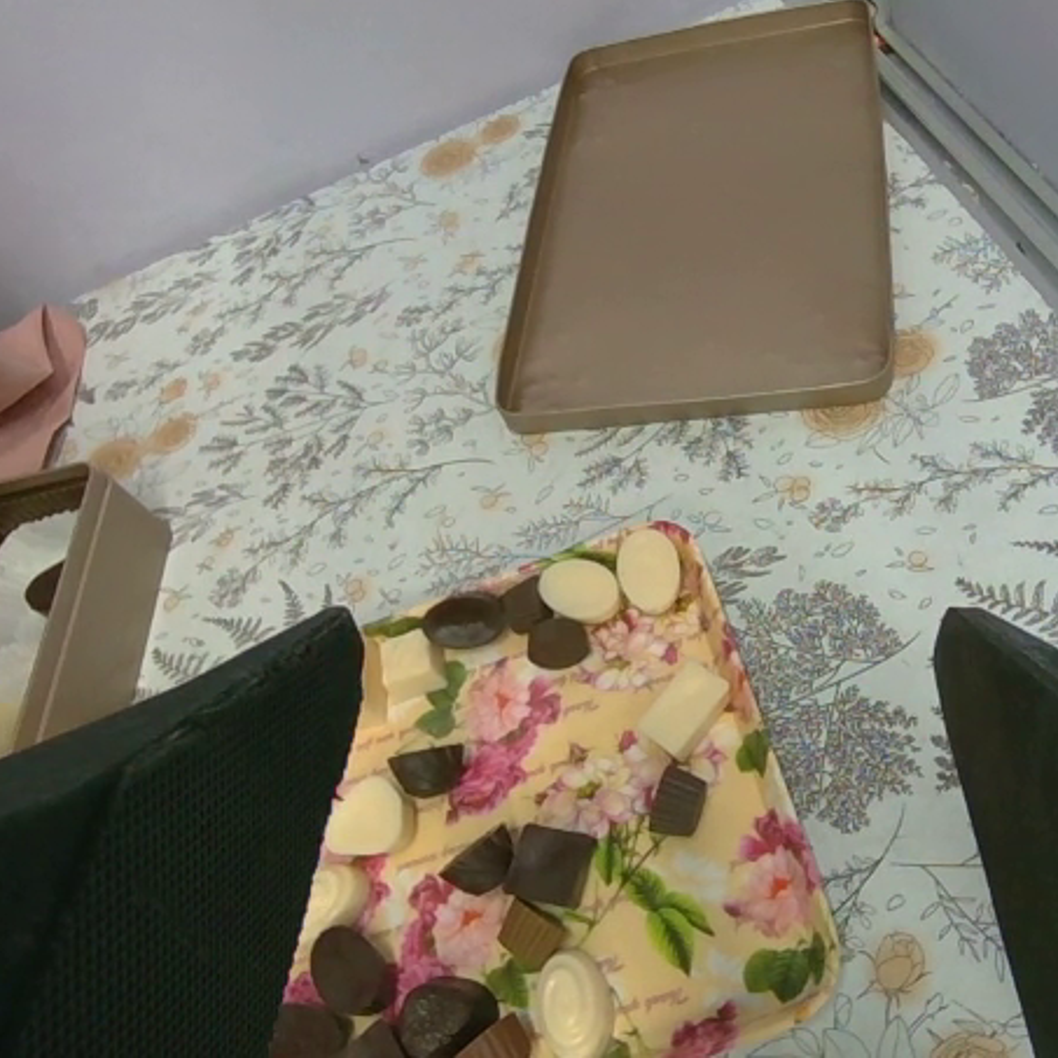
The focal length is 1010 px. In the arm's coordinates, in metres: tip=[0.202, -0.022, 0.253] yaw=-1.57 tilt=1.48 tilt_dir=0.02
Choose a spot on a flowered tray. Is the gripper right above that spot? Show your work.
Flowered tray: at (706, 916)
Spot straight below the gripper: (828, 949)
Offset right in the image ≈ -0.044 m
Offset up in the image ≈ 0.015 m
Image right, in the arm's axes = (cos(yaw), sin(yaw)) = (cos(-1.57), sin(-1.57)) = (0.001, -1.000)
Image up, in the arm's axes = (-sin(yaw), cos(yaw)) = (1.000, 0.001)
Move = offset right × image right + offset up × image up = -0.044 × (0.001, -1.000) + 0.015 × (1.000, 0.001) = (0.015, 0.044) m
Goal = tip + move = (0.202, -0.022) + (0.015, 0.044) = (0.217, 0.022) m
Length of the move = √(0.015² + 0.044²) = 0.046 m
Lined up (within 0.02 m)? 0.046 ≥ 0.02, so no
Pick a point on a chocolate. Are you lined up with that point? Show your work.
Chocolate: at (554, 853)
Spot straight below the gripper: (828, 949)
Offset right in the image ≈ -0.097 m
Offset up in the image ≈ 0.036 m
Image right, in the arm's axes = (cos(yaw), sin(yaw)) = (cos(-1.57), sin(-1.57)) = (0.001, -1.000)
Image up, in the arm's axes = (-sin(yaw), cos(yaw)) = (1.000, 0.001)
Move = offset right × image right + offset up × image up = -0.097 × (0.001, -1.000) + 0.036 × (1.000, 0.001) = (0.036, 0.097) m
Goal = tip + move = (0.202, -0.022) + (0.036, 0.097) = (0.238, 0.075) m
Length of the move = √(0.036² + 0.097²) = 0.103 m
Lined up (within 0.02 m)? 0.103 ≥ 0.02, so no
